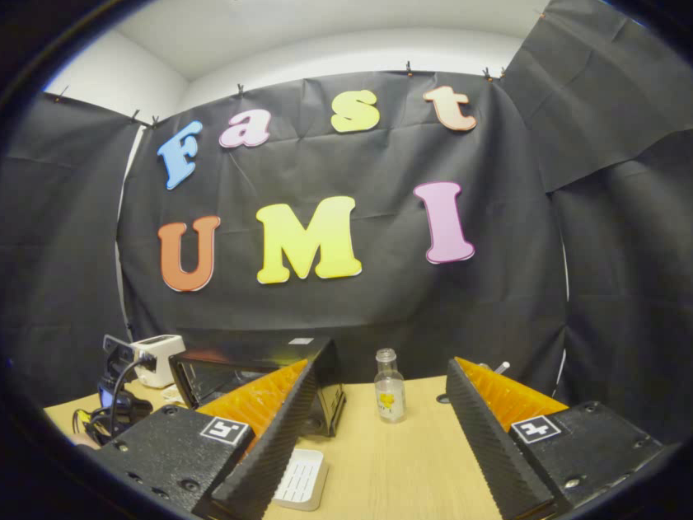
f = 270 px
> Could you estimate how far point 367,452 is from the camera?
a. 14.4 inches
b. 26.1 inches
a
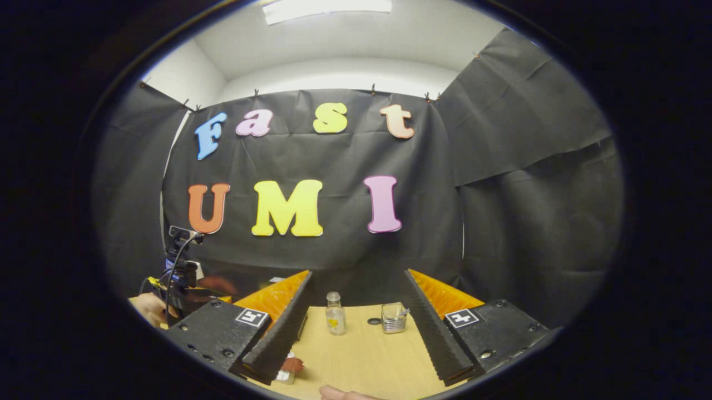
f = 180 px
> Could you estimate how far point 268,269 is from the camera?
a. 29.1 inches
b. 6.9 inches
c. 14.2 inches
a
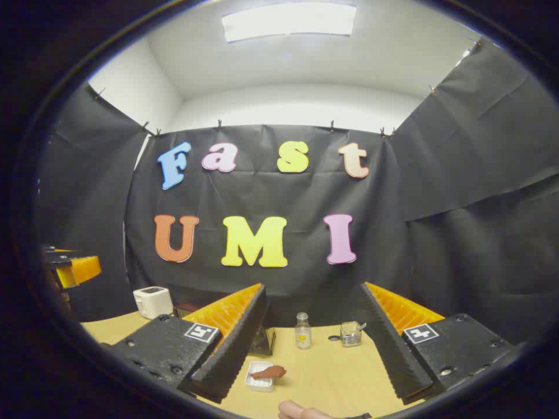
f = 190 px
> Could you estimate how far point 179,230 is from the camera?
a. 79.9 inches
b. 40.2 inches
b
